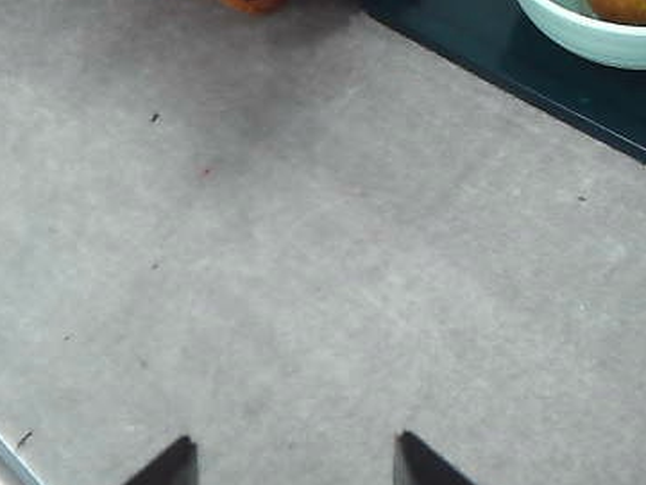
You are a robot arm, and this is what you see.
depth of the surface at (x=110, y=342)
[A] 6.7 inches
[B] 13.6 inches
Answer: [B]
Distance of the surface at (x=135, y=323) from the lens?
[A] 6.4 inches
[B] 13.6 inches
Answer: [B]
Which has the lower depth value, the surface at (x=92, y=9) or the surface at (x=407, y=213)?
[A] the surface at (x=92, y=9)
[B] the surface at (x=407, y=213)
Answer: [B]
